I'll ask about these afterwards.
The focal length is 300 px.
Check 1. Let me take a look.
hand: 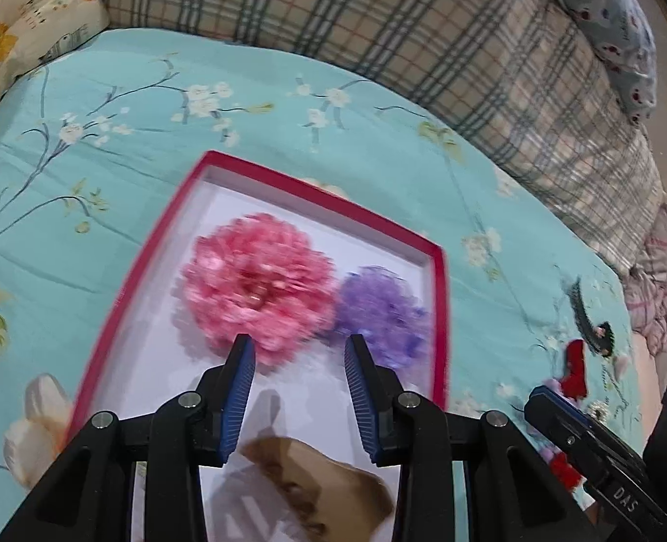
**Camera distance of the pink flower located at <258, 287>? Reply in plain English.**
Close to 159 mm.

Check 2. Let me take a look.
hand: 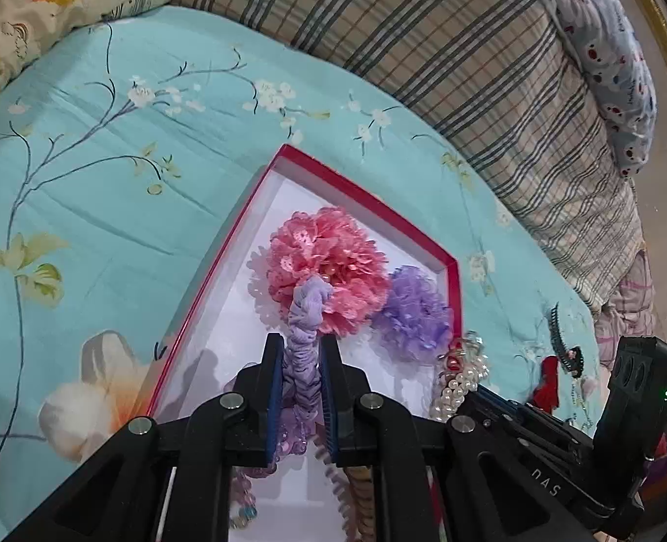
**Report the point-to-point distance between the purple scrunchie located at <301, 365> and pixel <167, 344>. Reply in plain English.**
87 mm

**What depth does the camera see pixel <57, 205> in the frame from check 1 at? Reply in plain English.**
Somewhere near 149 mm.

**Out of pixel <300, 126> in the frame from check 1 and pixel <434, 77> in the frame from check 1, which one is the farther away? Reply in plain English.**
Pixel <434, 77> in the frame from check 1 is further.

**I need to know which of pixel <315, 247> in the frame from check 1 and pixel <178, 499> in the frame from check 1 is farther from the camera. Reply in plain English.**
That's pixel <315, 247> in the frame from check 1.

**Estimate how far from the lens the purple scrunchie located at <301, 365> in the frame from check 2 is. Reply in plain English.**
110 mm or so.

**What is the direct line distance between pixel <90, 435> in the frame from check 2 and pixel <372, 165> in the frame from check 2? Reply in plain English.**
approx 327 mm

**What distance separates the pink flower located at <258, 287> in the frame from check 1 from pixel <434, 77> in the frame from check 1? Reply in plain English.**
Approximately 336 mm.

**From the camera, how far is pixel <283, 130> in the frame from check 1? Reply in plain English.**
Maybe 250 mm.

